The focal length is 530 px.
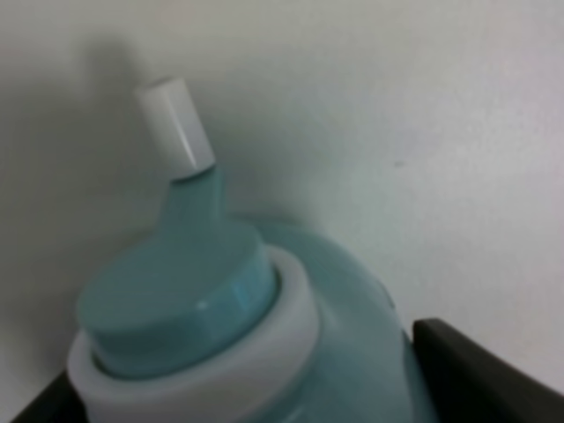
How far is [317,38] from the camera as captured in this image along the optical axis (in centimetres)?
11.4

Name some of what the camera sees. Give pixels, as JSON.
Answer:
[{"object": "pencil sharpener", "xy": [221, 318]}]

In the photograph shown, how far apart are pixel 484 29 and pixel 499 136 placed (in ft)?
0.08

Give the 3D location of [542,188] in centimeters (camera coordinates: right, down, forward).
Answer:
(6.5, -0.5, 13.4)

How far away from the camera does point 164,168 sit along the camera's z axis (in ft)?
0.41

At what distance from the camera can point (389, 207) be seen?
0.13 metres

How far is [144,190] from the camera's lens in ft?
0.41

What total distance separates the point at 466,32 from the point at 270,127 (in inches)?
1.84

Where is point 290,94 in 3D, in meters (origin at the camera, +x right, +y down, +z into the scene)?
(0.002, -0.025, 0.120)

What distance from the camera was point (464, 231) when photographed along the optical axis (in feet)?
0.45

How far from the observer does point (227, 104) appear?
0.12 m

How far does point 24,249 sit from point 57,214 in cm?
1.2

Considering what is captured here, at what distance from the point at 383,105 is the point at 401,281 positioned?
1.86 inches

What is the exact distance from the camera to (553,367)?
0.512 feet

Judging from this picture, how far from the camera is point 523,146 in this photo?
5.09 inches
